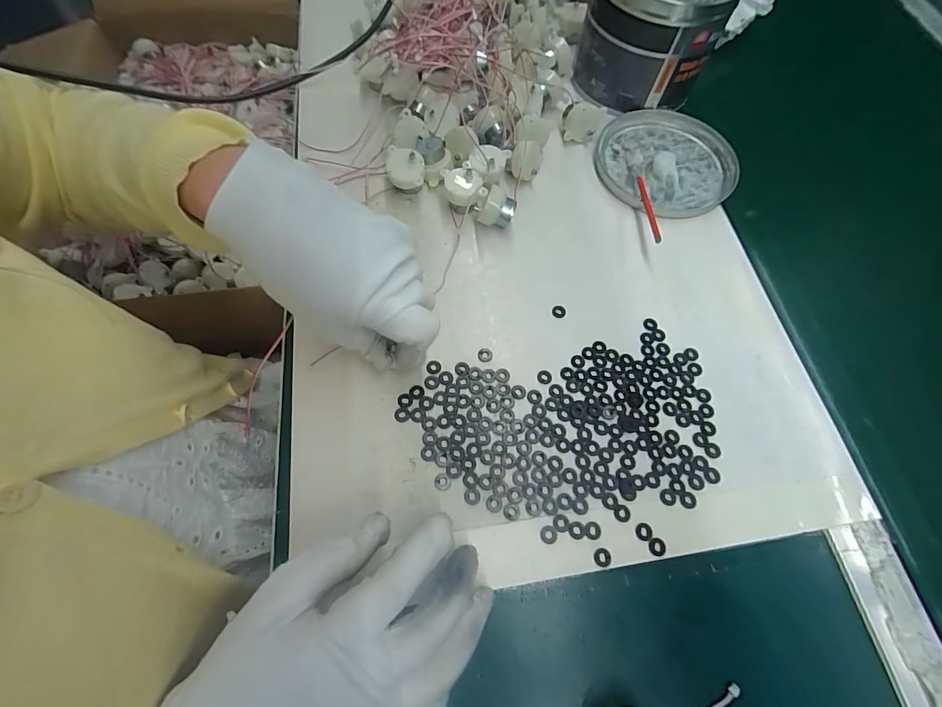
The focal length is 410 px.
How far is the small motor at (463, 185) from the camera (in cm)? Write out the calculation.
Edge pixels: (445, 190), (487, 190)
Physical size ≈ 3.6 cm
Size in the image = 487 - 445 = 42 px
Distance = focal length × physical size / size in the image = 410 × 3.6 / 42 = 35.1 cm
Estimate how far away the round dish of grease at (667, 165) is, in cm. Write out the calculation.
Edge pixels: (593, 163), (739, 163)
Physical size ≈ 14.2 cm
Size in the image = 739 - 593 = 146 px
Distance = focal length × physical size / size in the image = 410 × 14.2 / 146 = 39.9 cm
